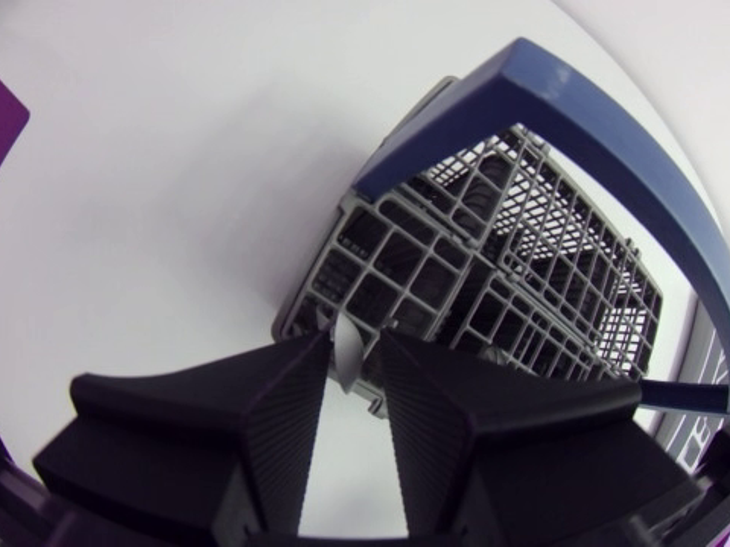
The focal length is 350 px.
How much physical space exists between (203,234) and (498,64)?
0.224 m

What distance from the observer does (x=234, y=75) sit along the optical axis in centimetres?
23.7

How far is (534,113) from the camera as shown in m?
0.051

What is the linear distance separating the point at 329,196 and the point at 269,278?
0.074 meters

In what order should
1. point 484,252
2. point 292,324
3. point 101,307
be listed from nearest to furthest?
point 292,324 < point 484,252 < point 101,307

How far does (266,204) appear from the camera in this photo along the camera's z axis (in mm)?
238

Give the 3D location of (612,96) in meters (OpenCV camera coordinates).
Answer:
(0.364, -0.247, 0.355)

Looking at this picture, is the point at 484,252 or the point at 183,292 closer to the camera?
the point at 484,252

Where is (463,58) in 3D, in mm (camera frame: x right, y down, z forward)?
(102, -216, 290)

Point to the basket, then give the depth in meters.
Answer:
(493, 274), 0.139 meters

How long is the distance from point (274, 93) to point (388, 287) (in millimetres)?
206

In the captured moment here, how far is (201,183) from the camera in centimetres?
22.7

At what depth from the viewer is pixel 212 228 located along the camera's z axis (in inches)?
8.98

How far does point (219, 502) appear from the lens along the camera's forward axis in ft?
0.121

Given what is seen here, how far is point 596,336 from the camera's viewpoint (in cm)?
15.7

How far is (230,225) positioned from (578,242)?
0.731 feet

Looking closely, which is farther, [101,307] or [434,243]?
[101,307]

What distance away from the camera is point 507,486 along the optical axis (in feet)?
0.134
